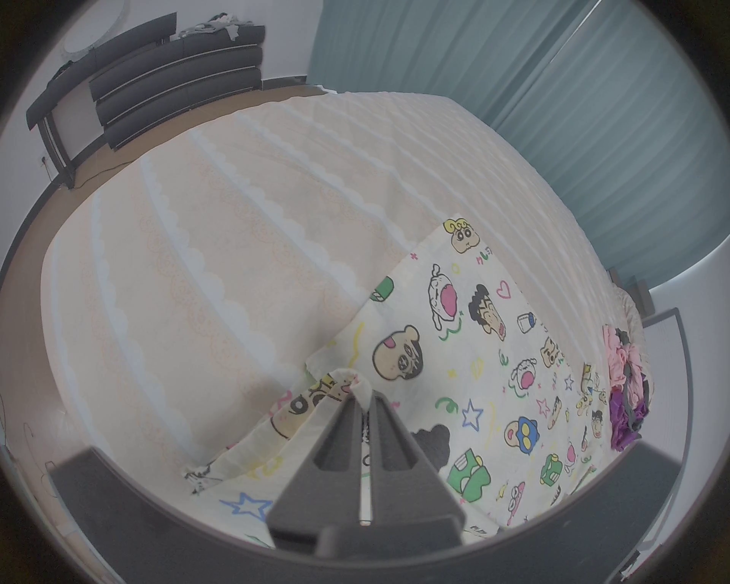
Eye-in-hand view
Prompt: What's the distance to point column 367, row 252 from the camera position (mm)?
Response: 171 mm

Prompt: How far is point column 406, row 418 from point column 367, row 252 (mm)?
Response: 133 mm

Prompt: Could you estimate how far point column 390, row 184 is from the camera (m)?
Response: 0.220 m

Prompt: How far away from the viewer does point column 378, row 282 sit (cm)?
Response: 16.2 cm

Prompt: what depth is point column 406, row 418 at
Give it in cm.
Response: 11.8 cm

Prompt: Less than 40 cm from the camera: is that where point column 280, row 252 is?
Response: yes

